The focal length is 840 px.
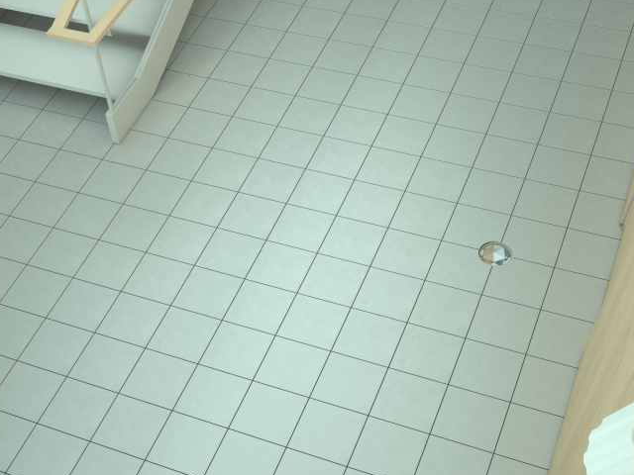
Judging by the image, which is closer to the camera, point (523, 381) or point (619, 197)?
point (523, 381)

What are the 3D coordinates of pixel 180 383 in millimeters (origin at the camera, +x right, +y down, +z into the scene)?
(-722, 761, 4416)

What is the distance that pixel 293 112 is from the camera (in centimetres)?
596

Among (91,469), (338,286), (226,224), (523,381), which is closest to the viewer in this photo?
(91,469)

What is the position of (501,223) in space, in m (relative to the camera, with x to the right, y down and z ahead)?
(1.07, -0.06, 5.20)

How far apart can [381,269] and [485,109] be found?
5.04ft

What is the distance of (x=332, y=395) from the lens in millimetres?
4350

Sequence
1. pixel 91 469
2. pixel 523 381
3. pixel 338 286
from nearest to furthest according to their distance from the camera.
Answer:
1. pixel 91 469
2. pixel 523 381
3. pixel 338 286

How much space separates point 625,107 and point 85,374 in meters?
3.80

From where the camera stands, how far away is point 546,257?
4999mm

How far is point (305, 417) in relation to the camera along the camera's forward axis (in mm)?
4256

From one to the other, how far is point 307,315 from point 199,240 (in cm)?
88

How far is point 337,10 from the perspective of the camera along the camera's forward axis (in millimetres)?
6746

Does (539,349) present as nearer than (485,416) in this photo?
No

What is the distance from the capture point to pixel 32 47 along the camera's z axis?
6.26 meters

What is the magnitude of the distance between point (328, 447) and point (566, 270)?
1.75 m

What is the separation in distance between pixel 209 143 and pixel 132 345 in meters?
1.68

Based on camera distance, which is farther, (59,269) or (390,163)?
(390,163)

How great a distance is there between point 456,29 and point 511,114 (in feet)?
3.16

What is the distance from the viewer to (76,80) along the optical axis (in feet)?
19.6

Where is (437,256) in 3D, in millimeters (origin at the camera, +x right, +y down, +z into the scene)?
(685, 126, 5022)

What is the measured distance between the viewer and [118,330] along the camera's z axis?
468cm

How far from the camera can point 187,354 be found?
455 cm
